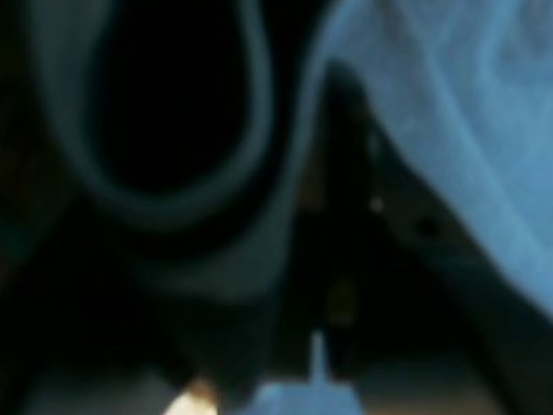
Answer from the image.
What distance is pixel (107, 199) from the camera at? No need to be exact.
About 9 centimeters.
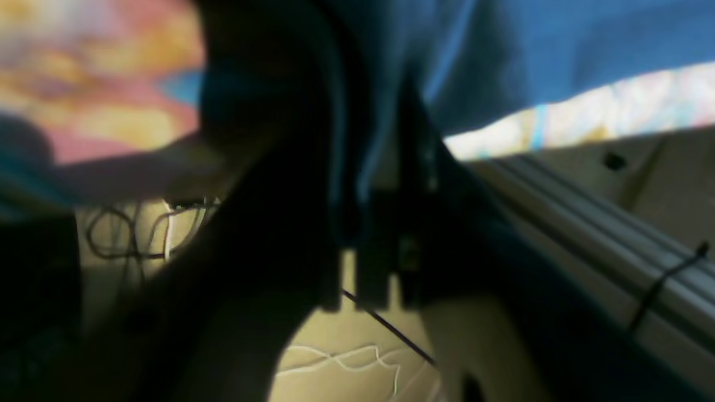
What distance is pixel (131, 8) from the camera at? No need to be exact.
About 8 centimeters.
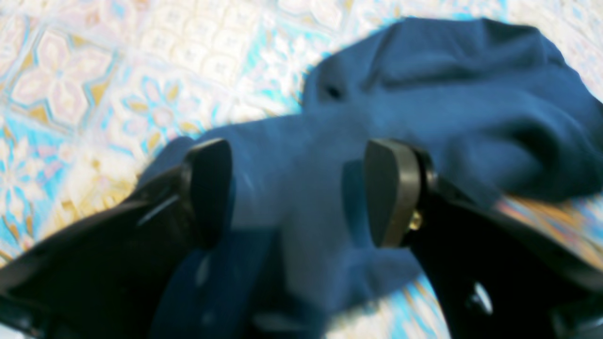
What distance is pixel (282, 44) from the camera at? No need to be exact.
About 24 centimeters.
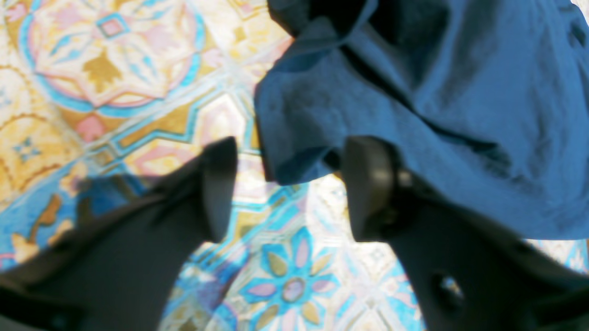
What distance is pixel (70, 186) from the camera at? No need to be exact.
About 12 centimeters.
